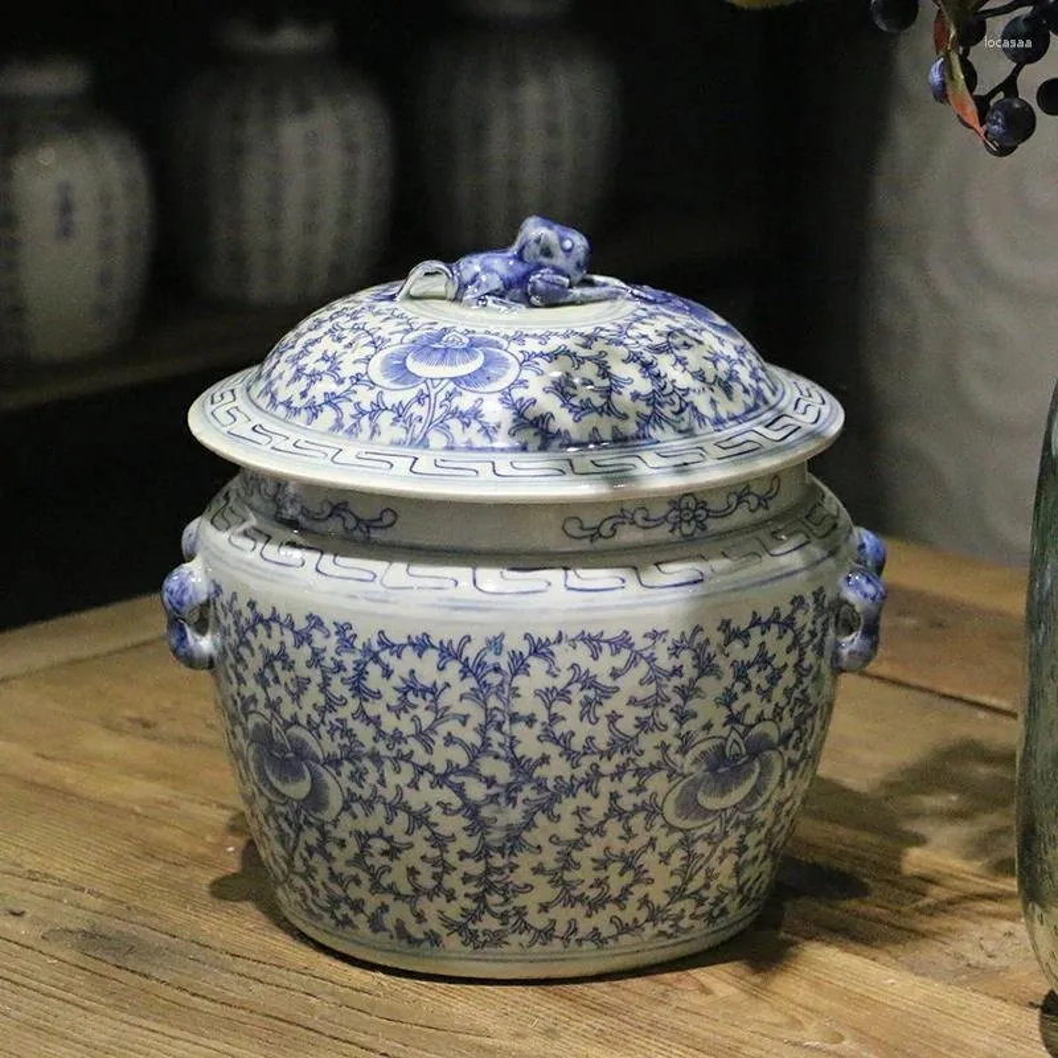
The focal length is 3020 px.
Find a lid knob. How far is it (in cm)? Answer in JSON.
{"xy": [519, 273], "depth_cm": 103.4}
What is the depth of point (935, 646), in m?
1.375
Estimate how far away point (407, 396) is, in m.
0.989
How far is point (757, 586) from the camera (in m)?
0.993
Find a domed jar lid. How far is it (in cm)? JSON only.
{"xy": [517, 386], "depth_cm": 98.7}
